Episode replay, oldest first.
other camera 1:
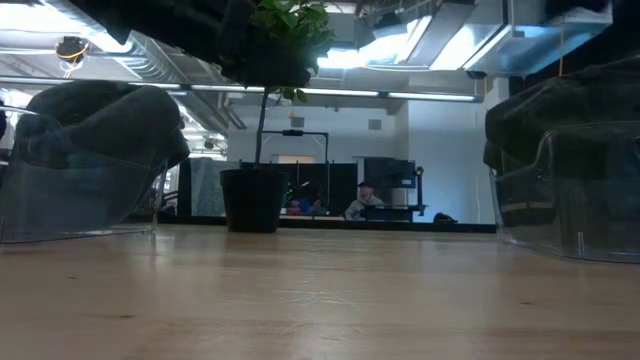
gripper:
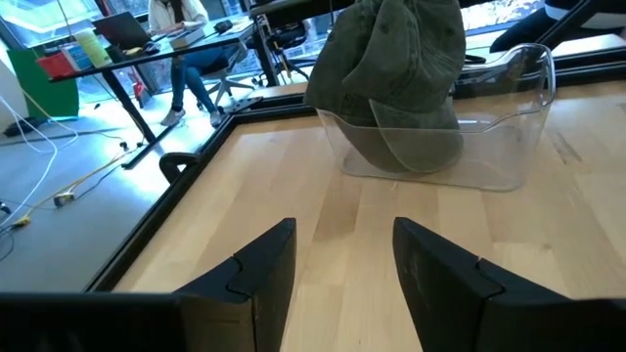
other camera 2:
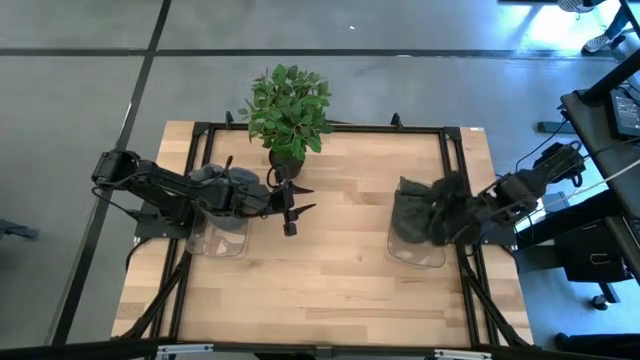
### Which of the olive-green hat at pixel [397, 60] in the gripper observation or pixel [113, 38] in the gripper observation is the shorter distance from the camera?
the olive-green hat at pixel [397, 60] in the gripper observation

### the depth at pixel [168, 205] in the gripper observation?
0.48 metres

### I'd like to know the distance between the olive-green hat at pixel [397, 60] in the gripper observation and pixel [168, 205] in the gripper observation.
0.39 metres

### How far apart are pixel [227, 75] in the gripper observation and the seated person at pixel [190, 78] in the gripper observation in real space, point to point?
0.39 metres

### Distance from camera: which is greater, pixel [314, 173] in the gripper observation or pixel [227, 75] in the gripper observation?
pixel [227, 75] in the gripper observation

